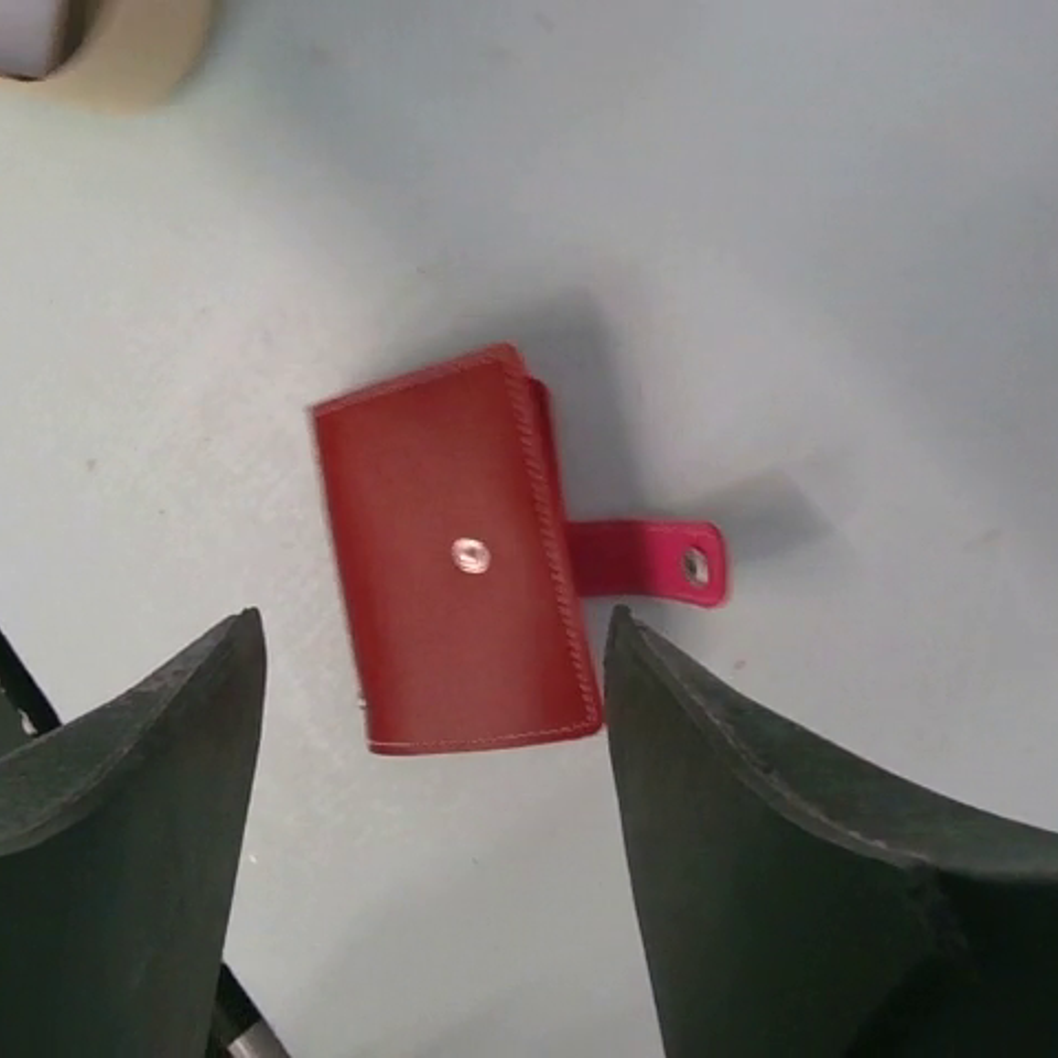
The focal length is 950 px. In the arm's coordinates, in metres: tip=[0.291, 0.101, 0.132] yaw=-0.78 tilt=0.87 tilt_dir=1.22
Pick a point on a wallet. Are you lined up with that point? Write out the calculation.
Wallet: pixel (470, 571)
Spot straight below the gripper: (625, 547)
Error right in the image ≈ -0.037 m
Error up in the image ≈ -0.007 m
Image right, in the arm's axes = (cos(yaw), sin(yaw)) = (cos(-0.78), sin(-0.78)) = (0.711, -0.703)
Image up, in the arm's axes = (-sin(yaw), cos(yaw)) = (0.703, 0.711)
Move = error right × image right + error up × image up = -0.037 × (0.711, -0.703) + (-0.007) × (0.703, 0.711) = (-0.031, 0.021) m
Target = tip + move = (0.291, 0.101) + (-0.031, 0.021) = (0.260, 0.122) m
Length of the move = √((-0.031)² + 0.021²) = 0.037 m
Lined up (within 0.02 m)? 0.037 ≥ 0.02, so no
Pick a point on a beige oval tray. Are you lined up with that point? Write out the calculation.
Beige oval tray: pixel (126, 67)
Spot straight below the gripper: (625, 547)
Error right in the image ≈ -0.148 m
Error up in the image ≈ 0.137 m
Image right, in the arm's axes = (cos(yaw), sin(yaw)) = (cos(-0.78), sin(-0.78)) = (0.711, -0.703)
Image up, in the arm's axes = (-sin(yaw), cos(yaw)) = (0.703, 0.711)
Move = error right × image right + error up × image up = -0.148 × (0.711, -0.703) + 0.137 × (0.703, 0.711) = (-0.009, 0.201) m
Target = tip + move = (0.291, 0.101) + (-0.009, 0.201) = (0.282, 0.302) m
Length of the move = √((-0.009)² + 0.201²) = 0.201 m
Lined up (within 0.02 m)? 0.201 ≥ 0.02, so no
